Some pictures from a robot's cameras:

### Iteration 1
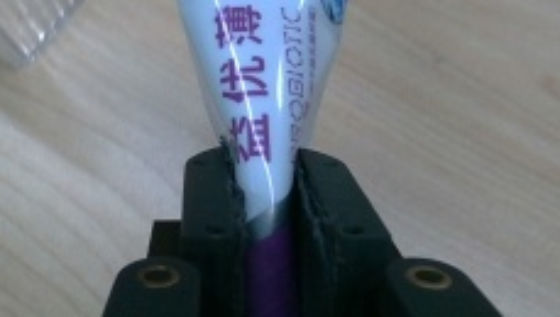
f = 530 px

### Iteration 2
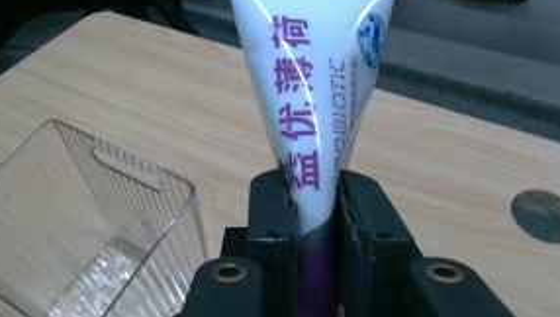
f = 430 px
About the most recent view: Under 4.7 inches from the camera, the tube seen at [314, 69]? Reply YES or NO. YES
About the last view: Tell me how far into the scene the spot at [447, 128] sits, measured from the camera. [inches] 15.3 inches
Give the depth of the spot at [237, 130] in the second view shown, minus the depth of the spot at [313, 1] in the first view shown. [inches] 12.2 inches
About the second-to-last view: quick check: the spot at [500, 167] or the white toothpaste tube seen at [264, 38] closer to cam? the white toothpaste tube seen at [264, 38]
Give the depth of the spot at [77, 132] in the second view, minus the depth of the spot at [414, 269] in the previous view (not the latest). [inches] 6.4 inches
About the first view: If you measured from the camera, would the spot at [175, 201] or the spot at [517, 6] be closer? the spot at [175, 201]
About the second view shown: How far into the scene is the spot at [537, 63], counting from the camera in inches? 54.3 inches
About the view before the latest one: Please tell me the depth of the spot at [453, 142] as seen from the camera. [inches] 7.4 inches
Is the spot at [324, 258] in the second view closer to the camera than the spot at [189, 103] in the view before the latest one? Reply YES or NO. YES
